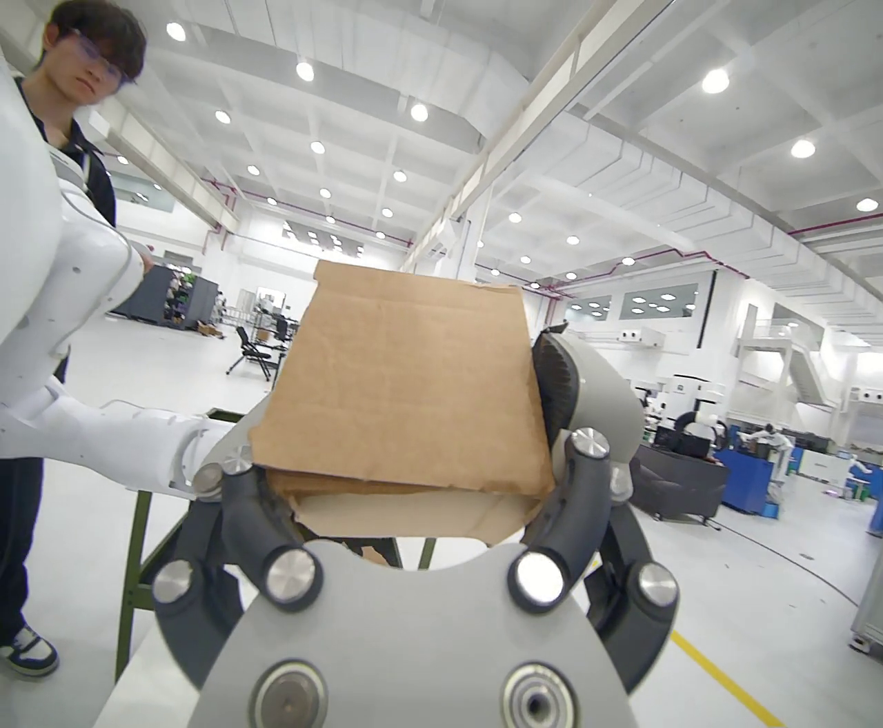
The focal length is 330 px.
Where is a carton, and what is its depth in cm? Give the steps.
Pixel: (403, 420)
Endpoints: (273, 391), (543, 428)
Apparent span = √((543 - 273)² + (428 - 391)²) = 273 px
Physical span ≈ 7.6 cm
Depth = focal length × physical span / apparent span = 330 × 7.6 / 273 = 9.2 cm
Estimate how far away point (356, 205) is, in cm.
759.7
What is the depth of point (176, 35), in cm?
422.6
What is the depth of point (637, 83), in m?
3.39
